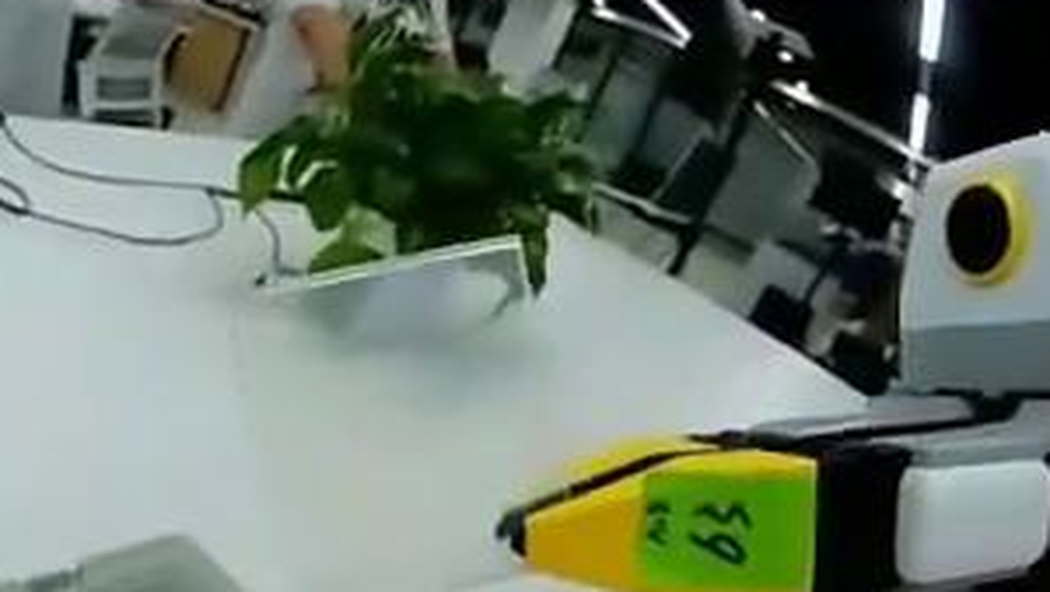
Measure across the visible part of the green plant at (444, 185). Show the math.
Physical size: about 26.6 cm
Edges: (302, 118), (546, 233)
Size in pixels = sqrt((546 - 302)^2 + (233 - 118)^2) = 270 px
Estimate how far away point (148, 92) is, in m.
2.738
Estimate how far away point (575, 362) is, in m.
0.933
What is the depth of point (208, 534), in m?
0.409
